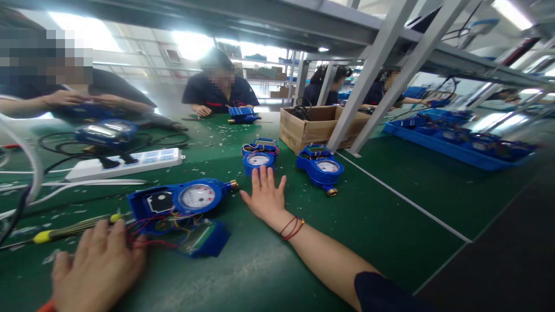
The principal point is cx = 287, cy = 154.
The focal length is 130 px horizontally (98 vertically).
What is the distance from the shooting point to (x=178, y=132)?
0.626 metres

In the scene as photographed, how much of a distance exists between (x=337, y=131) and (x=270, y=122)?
1.832ft

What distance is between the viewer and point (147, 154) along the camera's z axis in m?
0.449

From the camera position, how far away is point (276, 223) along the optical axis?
269mm

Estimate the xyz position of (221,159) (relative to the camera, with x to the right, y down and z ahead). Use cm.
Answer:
(-24.5, 2.3, 49.8)

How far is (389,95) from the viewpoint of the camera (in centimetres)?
41.5

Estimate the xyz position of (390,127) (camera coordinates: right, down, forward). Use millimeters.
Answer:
(655, -231, 850)

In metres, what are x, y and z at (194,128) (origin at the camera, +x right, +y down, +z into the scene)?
(-0.493, -0.186, 0.710)

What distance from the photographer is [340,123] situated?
439mm

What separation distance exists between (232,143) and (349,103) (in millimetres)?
499

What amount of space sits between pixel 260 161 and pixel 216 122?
624mm

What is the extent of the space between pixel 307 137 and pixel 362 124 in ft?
0.892

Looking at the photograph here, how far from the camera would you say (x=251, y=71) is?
3570mm

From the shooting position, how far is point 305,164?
40.0 centimetres

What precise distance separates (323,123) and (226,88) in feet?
2.648

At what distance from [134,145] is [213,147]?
28.1 centimetres

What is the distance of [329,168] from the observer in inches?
14.90

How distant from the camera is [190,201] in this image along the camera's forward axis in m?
0.269
